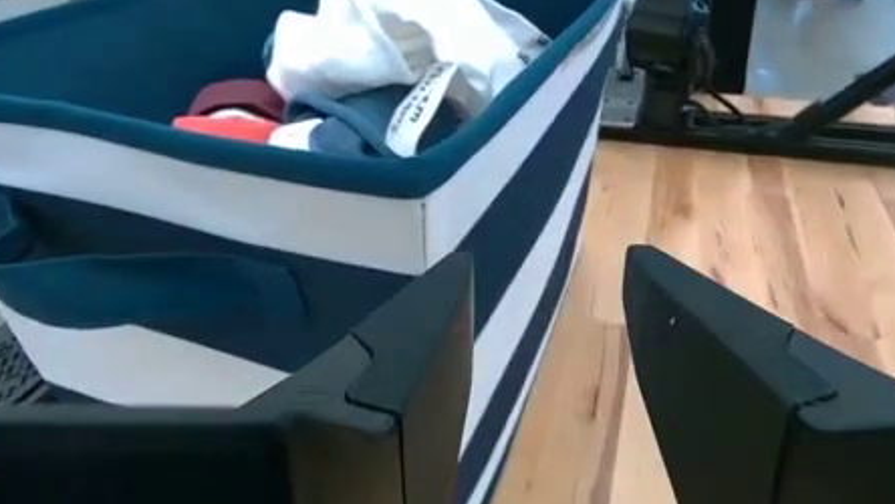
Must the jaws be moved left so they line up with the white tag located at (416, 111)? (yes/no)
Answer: Yes
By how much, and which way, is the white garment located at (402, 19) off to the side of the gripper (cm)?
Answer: left 5
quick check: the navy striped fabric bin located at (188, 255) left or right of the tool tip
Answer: left
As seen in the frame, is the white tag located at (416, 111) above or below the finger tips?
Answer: Above
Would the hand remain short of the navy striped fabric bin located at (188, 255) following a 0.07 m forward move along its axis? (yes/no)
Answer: Yes
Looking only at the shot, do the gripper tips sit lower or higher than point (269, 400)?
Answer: Higher
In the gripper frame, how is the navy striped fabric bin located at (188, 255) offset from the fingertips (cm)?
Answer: left 12, down 5, forward 11
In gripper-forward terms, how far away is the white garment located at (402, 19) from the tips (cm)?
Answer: 22
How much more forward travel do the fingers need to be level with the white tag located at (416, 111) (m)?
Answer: 0.20
